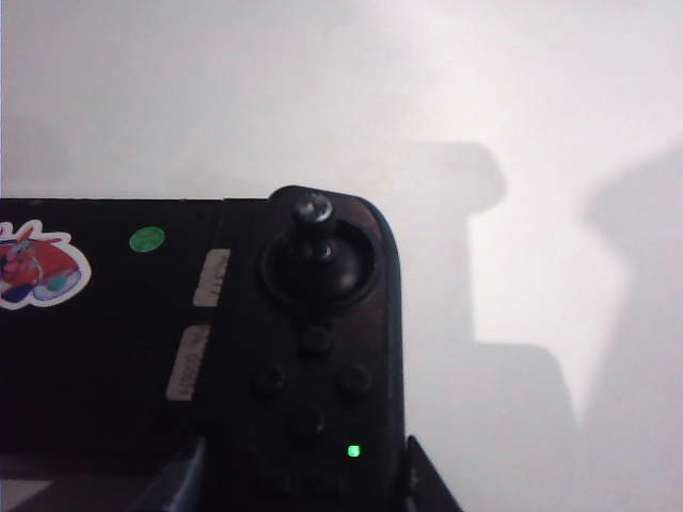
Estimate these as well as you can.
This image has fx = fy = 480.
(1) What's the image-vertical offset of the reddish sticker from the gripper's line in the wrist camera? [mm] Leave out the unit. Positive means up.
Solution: 6
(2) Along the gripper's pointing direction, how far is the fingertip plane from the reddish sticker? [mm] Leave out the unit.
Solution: 51
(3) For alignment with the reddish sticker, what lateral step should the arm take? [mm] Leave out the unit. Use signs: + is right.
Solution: -78
